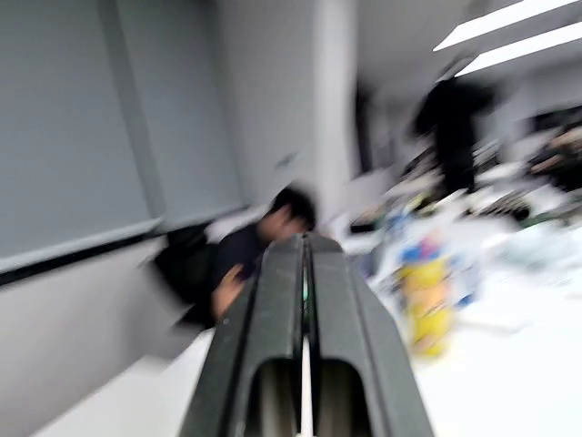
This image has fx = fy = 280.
**Find the depth of the surface at (x=328, y=246). Tell me briefly.**
Approximately 81 mm.

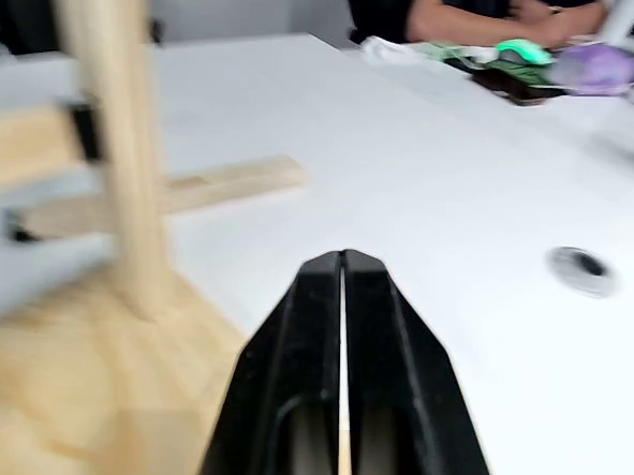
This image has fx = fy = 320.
**Find the depth of the surface at (x=560, y=306). Tell me briefly.**
Approximately 244 mm.

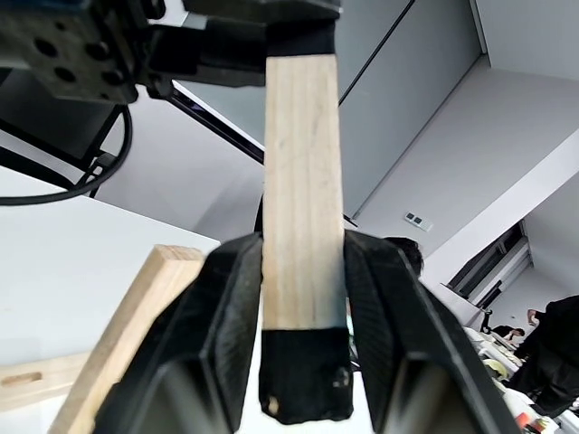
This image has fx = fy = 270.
**Find the depth of the surface at (x=164, y=89). Tell me briefly.**
Approximately 151 mm.

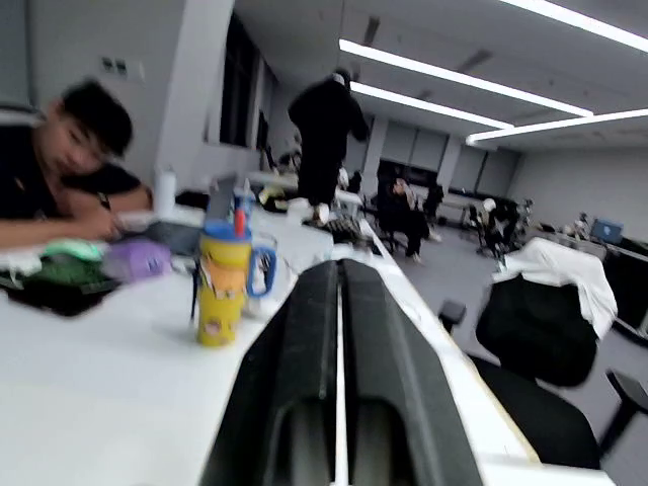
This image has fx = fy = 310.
**Find the depth of the surface at (x=465, y=380). Tell me briefly.**
Approximately 614 mm.

